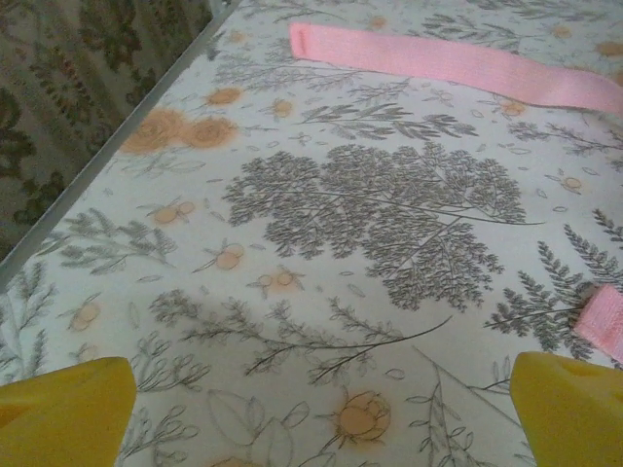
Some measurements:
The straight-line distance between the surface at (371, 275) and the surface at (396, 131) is 10.2 cm.
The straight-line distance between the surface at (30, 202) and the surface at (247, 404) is 23.0 cm.
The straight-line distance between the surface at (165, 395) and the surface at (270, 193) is 11.0 cm.
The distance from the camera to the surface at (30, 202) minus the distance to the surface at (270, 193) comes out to 5.7 cm.
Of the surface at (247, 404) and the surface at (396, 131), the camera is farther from the surface at (396, 131).
